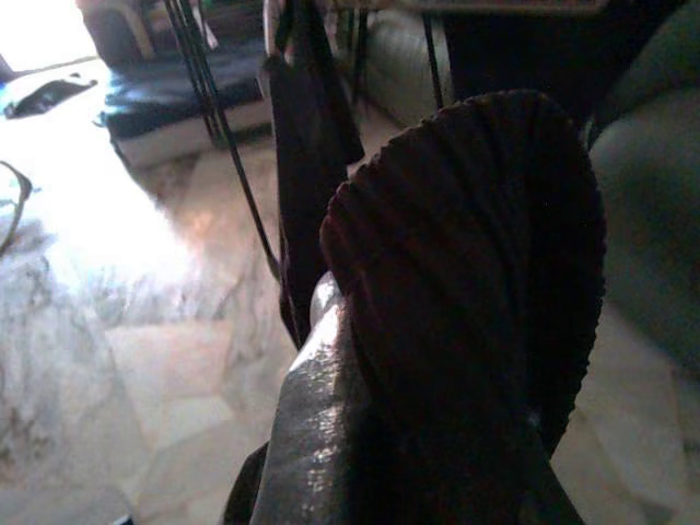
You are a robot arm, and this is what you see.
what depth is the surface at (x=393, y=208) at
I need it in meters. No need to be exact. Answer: 0.06 meters
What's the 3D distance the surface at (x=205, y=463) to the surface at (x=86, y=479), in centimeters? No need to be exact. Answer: 22 centimeters
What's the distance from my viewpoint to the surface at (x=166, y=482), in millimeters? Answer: 813 millimeters
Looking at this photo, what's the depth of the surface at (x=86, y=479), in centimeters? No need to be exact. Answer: 83 centimeters
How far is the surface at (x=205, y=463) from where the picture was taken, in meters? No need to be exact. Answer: 0.83 meters
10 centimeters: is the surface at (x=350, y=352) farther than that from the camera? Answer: no
